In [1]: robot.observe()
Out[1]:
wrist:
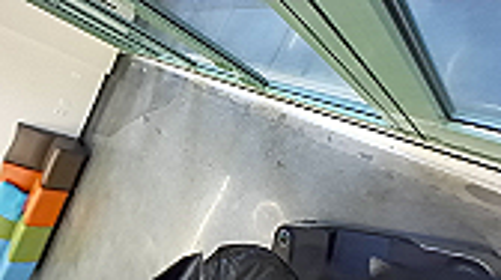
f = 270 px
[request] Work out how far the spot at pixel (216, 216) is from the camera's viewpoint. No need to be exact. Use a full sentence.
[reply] Relative to the camera, the spot at pixel (216, 216) sits at a depth of 1.7 metres.
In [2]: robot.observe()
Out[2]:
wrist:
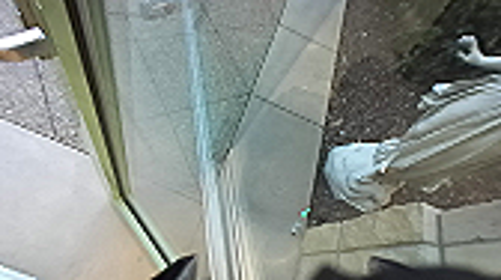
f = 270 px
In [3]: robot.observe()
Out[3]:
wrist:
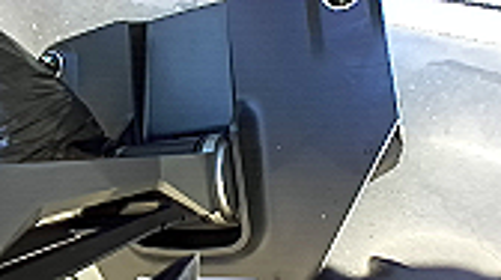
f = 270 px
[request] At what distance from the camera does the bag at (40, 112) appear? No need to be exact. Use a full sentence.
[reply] The image puts the bag at (40, 112) at a depth of 0.3 metres.
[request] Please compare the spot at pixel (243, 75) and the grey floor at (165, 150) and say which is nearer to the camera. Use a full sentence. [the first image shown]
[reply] In the comparison between the spot at pixel (243, 75) and the grey floor at (165, 150), the closer to the camera is the spot at pixel (243, 75).
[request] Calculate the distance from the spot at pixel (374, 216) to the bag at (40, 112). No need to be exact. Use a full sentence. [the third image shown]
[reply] Taking depth into account, the spot at pixel (374, 216) and the bag at (40, 112) are 0.7 metres apart.
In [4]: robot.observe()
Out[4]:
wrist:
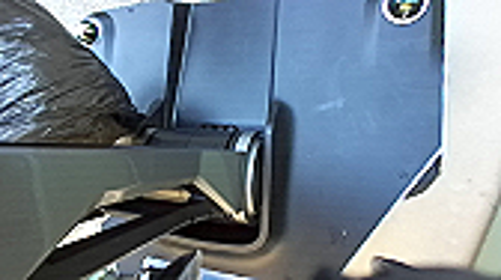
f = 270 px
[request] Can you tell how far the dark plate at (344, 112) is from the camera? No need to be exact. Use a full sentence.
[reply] The dark plate at (344, 112) lies at roughly 0.4 metres from the camera.
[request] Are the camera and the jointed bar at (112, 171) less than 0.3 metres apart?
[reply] Yes.
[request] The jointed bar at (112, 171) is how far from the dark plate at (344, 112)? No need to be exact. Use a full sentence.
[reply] As the crow flies, the dark plate at (344, 112) to the jointed bar at (112, 171) is 0.3 metres.
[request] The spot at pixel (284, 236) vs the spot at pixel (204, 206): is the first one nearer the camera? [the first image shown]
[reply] Yes.
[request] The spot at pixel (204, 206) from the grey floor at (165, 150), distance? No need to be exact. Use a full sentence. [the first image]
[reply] In the real scene, the spot at pixel (204, 206) and the grey floor at (165, 150) are separated by 0.8 metres, point to point.
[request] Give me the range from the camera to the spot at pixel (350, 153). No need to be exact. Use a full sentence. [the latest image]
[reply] Seen from the camera, the spot at pixel (350, 153) lies at a depth of 0.4 metres.
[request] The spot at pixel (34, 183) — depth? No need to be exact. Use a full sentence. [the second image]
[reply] The camera is separated from the spot at pixel (34, 183) by 1.1 metres.
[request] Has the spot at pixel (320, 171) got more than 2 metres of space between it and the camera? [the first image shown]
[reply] No.
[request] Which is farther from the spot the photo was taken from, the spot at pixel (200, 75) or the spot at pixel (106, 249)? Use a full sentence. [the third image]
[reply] Between the spot at pixel (106, 249) and the spot at pixel (200, 75), the one that lies farther from the camera is the spot at pixel (200, 75).
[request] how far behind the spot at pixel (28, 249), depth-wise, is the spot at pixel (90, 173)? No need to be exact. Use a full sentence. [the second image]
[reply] The front-to-back separation from the spot at pixel (28, 249) back to the spot at pixel (90, 173) is 0.2 metres.
